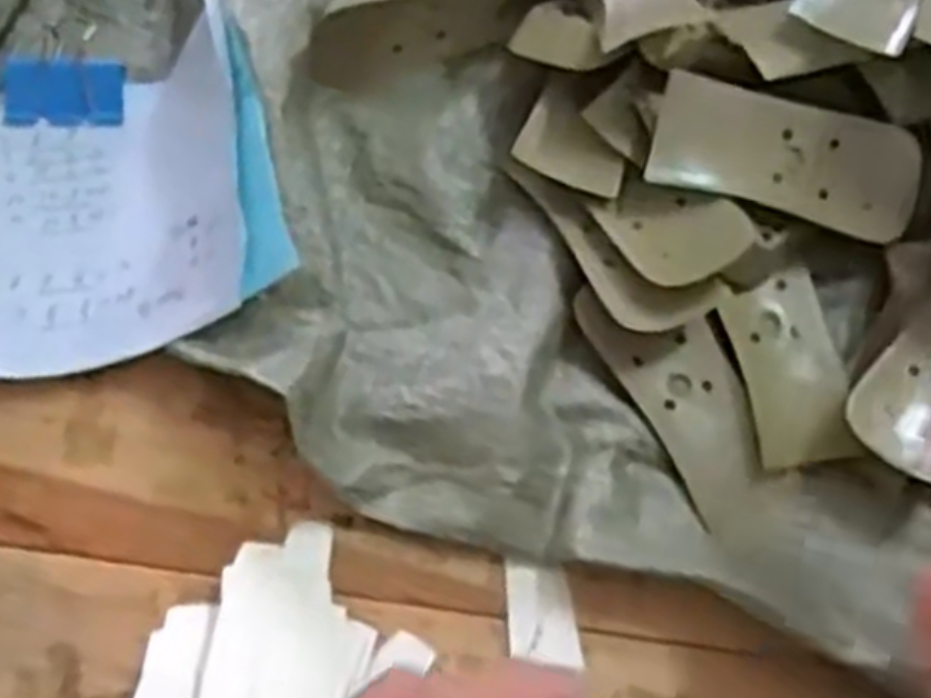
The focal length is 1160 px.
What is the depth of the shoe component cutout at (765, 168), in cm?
45.5
